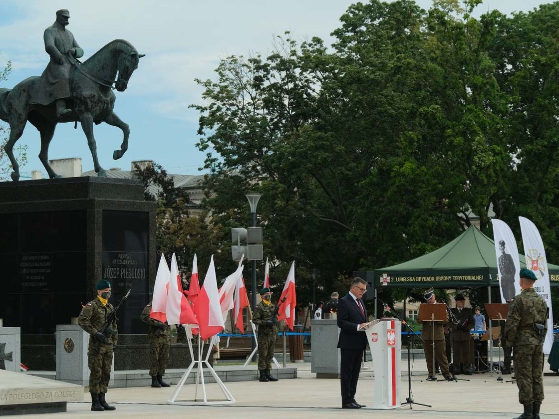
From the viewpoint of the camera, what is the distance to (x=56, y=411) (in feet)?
48.2

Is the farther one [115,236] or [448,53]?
[448,53]

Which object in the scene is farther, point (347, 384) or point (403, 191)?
point (403, 191)

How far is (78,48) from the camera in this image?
73.9 feet

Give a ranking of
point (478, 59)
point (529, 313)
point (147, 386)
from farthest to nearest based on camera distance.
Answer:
point (478, 59) → point (147, 386) → point (529, 313)

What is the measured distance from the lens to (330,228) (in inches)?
1978

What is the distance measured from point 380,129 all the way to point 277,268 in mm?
9286

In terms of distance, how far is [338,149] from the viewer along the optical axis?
1815 inches

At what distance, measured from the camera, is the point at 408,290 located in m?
42.8

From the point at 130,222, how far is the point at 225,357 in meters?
11.8

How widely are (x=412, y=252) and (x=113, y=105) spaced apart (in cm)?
2128

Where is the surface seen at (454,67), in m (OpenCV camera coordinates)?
(7.07, -5.76, 43.77)

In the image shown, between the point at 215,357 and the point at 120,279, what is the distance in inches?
285

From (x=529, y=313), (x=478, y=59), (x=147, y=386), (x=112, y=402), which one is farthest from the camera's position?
(x=478, y=59)

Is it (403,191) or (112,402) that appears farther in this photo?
(403,191)

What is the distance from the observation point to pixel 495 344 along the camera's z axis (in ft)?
119

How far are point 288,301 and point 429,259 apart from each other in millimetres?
3506

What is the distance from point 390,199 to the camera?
4388 centimetres

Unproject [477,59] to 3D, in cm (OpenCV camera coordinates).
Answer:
(786, -596, 4298)

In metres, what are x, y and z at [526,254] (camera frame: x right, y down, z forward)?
(5.06, 0.93, 22.19)

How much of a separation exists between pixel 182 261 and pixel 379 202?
2798 cm

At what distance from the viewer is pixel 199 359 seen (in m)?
16.1

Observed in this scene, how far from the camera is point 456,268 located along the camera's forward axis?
24.3m
